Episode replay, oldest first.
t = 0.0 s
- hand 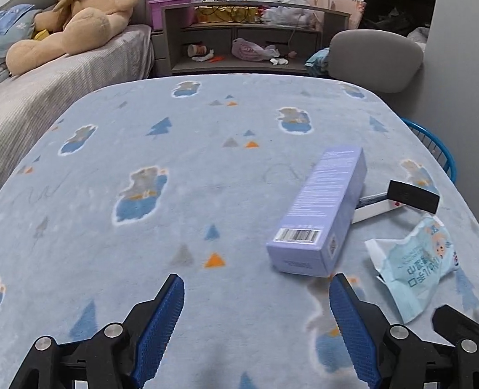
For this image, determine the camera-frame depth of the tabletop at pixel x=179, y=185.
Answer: 27.0 cm
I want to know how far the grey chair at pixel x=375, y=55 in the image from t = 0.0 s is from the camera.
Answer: 65.0 cm
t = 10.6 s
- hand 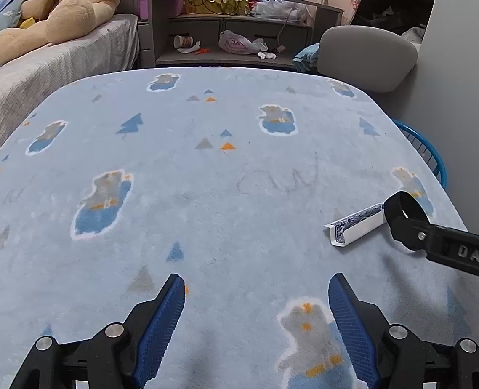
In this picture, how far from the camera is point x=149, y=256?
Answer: 18.8 cm
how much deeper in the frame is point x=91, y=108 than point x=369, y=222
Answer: 16.1 cm
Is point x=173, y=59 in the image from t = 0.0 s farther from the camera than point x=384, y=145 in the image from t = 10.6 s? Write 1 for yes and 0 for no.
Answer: 1
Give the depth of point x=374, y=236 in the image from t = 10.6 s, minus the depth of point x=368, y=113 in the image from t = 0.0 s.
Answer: -20.4 cm
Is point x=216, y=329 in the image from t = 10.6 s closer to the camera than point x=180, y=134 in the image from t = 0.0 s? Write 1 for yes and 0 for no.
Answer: 1
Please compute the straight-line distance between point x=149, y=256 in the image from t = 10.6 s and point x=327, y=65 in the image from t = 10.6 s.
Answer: 79.6 cm
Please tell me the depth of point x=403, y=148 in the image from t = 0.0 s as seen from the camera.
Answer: 33.6 cm
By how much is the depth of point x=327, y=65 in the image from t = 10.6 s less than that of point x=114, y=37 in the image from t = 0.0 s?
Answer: 20.5 cm
